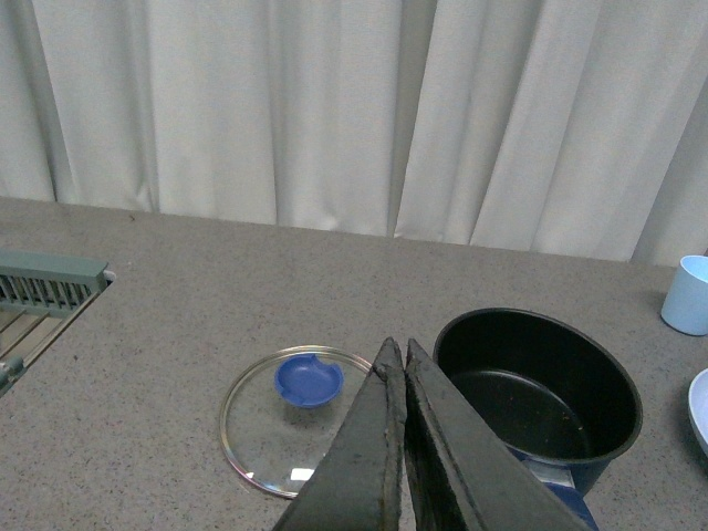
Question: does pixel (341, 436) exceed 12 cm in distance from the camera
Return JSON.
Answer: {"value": false}

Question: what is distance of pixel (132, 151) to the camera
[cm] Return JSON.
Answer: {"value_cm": 71.0}

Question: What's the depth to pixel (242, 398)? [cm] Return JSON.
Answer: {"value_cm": 43.7}

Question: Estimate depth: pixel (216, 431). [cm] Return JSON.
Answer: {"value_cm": 40.6}

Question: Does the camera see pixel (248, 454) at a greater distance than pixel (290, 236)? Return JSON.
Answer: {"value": false}

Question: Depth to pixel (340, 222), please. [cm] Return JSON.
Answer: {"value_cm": 73.3}

